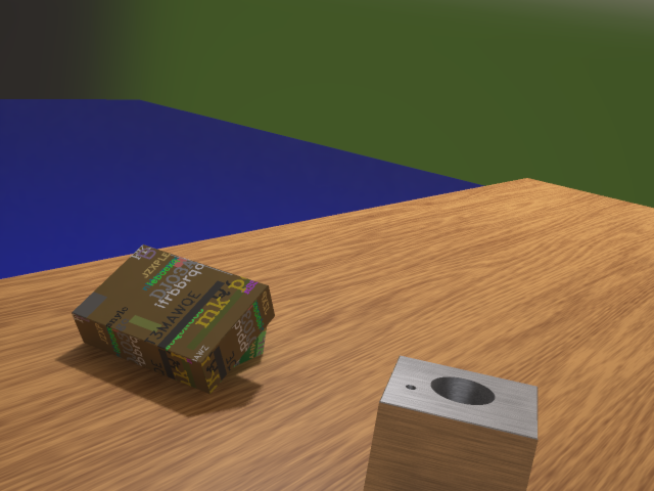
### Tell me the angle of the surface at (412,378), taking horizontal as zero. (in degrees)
0

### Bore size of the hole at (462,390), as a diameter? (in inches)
1.3

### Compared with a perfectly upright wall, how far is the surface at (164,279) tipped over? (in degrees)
61

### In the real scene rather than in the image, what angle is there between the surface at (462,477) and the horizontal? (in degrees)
90

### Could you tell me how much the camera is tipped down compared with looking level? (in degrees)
15

